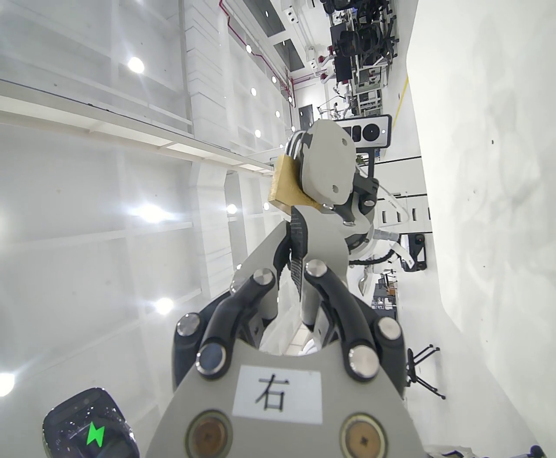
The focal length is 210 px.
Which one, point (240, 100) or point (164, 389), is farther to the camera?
point (240, 100)

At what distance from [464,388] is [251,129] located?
563.0cm

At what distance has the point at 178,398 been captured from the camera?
51 millimetres

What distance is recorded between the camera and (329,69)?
5384 mm

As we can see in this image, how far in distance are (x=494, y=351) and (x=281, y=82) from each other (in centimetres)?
759.1

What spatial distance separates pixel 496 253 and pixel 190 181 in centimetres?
408.0

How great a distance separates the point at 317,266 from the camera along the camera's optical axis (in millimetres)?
88

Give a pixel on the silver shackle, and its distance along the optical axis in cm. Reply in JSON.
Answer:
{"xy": [295, 142], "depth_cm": 13.4}

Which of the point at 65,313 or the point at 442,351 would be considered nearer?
the point at 65,313

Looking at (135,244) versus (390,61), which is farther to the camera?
(390,61)

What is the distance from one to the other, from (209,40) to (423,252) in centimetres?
542.4

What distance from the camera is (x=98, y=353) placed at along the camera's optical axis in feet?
7.696

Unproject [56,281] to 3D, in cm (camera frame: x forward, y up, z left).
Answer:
(212.7, -67.6, 251.2)

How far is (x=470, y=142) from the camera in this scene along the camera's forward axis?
254 mm

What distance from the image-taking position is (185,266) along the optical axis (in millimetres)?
3584

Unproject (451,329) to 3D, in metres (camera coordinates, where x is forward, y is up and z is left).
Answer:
(2.341, -1.276, -1.988)

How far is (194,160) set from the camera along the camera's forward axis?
3.544 m

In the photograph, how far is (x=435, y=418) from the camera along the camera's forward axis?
2741 mm
